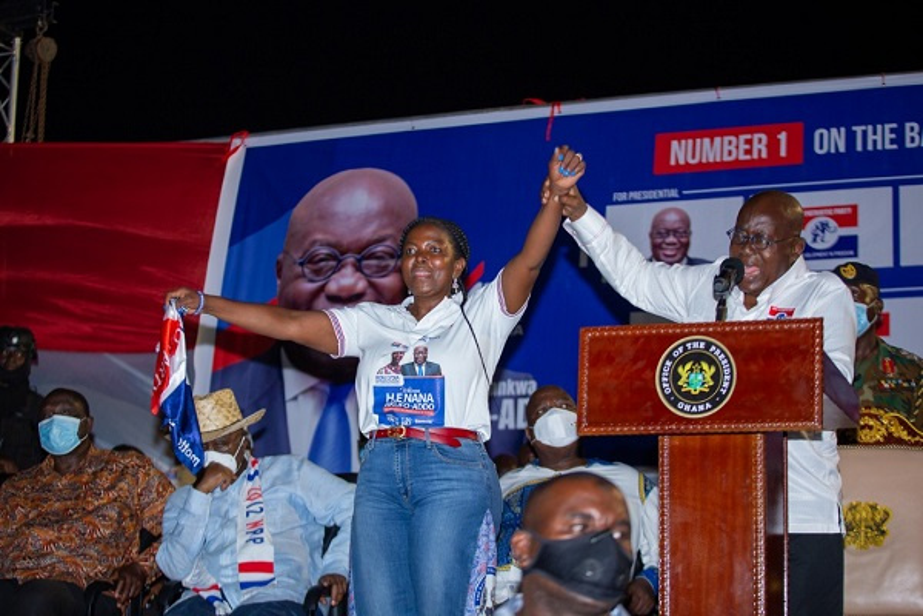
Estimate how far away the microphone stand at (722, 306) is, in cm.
381.4
